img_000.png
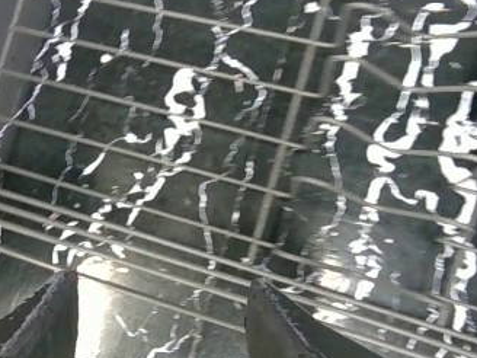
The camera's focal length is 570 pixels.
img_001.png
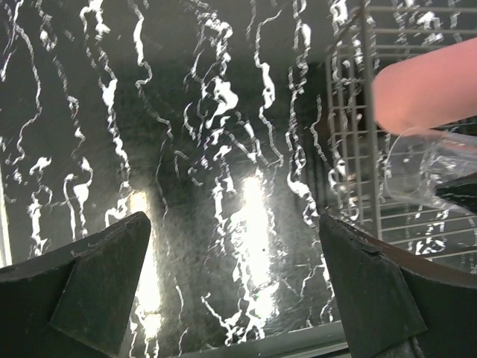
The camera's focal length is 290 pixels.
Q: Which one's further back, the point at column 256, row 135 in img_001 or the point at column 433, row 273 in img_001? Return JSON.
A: {"estimate": "point at column 256, row 135 in img_001"}
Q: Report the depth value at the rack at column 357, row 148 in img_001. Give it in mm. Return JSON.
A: {"estimate_mm": 371}
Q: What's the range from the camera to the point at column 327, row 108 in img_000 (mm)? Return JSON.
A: {"estimate_mm": 364}
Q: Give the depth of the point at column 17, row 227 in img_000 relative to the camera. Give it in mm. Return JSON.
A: {"estimate_mm": 372}
